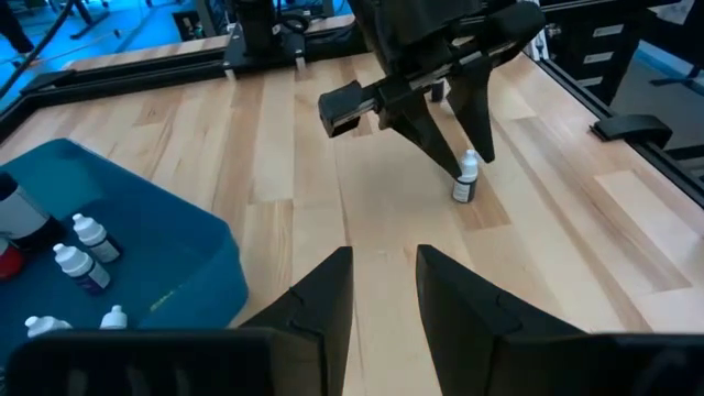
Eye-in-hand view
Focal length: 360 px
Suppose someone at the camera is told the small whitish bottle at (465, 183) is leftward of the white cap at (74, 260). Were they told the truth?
No
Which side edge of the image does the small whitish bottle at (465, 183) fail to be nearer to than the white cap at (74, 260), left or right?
Left
